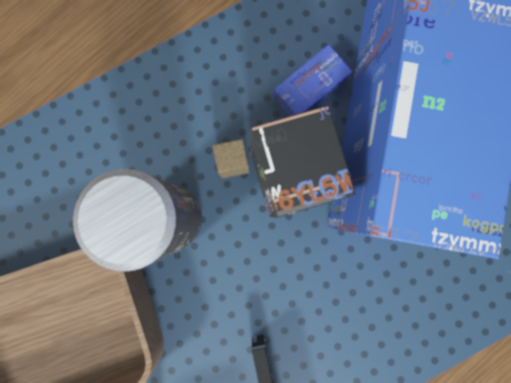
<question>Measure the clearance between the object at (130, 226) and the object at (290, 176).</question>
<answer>5.1 cm.</answer>
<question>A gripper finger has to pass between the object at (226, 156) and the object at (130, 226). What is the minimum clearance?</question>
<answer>2.7 cm.</answer>
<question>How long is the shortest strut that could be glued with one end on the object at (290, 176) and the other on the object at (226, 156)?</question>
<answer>0.5 cm.</answer>
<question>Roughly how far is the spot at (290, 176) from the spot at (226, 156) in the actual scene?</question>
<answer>7.8 cm.</answer>
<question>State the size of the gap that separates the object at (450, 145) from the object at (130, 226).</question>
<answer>10.1 cm.</answer>
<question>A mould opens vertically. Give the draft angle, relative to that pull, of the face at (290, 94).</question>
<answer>90°.</answer>
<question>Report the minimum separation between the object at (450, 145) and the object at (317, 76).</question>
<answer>0.5 cm.</answer>
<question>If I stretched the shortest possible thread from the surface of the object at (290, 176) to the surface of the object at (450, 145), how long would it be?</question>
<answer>0.7 cm.</answer>
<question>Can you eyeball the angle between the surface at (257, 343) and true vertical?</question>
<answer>1°.</answer>
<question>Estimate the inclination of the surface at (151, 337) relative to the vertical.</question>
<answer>0°.</answer>
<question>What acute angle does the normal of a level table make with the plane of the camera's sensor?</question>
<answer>87°.</answer>
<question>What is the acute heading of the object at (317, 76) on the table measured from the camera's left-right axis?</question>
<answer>40°.</answer>
